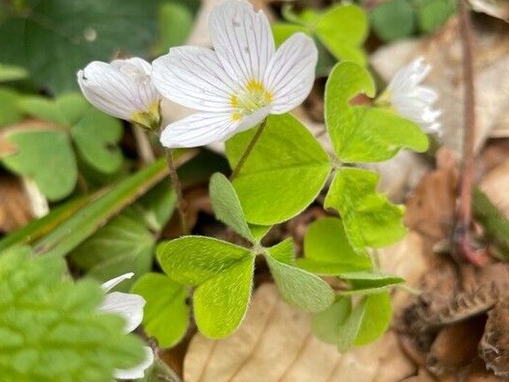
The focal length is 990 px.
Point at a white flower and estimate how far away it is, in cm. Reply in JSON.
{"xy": [233, 77], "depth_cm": 14.0}
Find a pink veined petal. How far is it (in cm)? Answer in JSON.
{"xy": [241, 40], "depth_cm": 13.7}
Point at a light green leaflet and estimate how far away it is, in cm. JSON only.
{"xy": [278, 170], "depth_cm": 14.8}
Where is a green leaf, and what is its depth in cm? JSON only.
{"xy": [83, 29], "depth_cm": 20.9}
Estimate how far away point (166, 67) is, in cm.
13.8
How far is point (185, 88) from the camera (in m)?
0.139
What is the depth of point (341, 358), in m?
0.152
